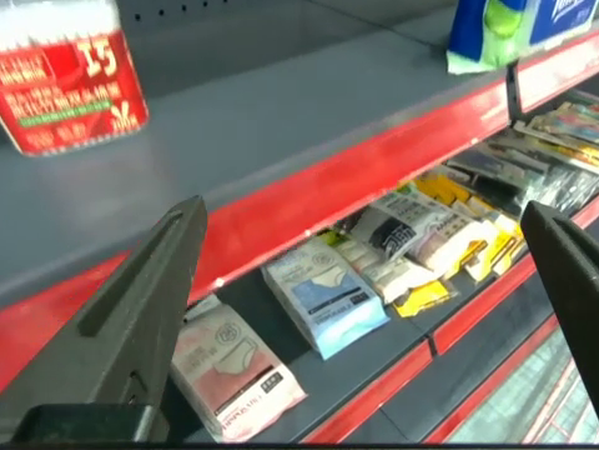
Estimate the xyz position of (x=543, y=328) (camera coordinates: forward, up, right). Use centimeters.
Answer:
(99.6, -26.6, 62.8)

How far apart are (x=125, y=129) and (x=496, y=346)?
97.6 centimetres

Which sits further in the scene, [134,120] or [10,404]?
[134,120]

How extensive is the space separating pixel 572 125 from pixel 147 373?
1.14 m

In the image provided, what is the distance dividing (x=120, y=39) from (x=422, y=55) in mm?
247

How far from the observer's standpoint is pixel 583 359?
0.09m

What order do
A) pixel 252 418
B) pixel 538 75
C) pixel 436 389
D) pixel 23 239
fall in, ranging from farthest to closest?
pixel 436 389, pixel 252 418, pixel 538 75, pixel 23 239

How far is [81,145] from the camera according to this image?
0.931 feet

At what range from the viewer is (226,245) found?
9.46 inches

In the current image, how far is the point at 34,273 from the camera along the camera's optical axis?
0.673 feet

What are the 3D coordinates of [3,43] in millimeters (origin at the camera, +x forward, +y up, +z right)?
(236, 97, -158)

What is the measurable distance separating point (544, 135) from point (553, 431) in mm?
714

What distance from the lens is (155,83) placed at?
35.1 centimetres

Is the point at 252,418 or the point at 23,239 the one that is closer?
the point at 23,239

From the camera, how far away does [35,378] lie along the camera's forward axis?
0.247ft

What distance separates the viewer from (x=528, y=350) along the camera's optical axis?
993 millimetres

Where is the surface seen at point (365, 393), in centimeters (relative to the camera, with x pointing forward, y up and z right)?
(57.3, -23.9, 9.4)

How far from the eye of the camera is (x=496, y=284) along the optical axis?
66.5cm

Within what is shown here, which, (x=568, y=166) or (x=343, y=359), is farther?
(x=568, y=166)

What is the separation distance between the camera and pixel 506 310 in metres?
1.02

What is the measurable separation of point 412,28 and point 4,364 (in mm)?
435

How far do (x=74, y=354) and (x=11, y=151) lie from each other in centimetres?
26.3

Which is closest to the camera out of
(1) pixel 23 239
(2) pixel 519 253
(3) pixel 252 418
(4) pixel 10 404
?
(4) pixel 10 404
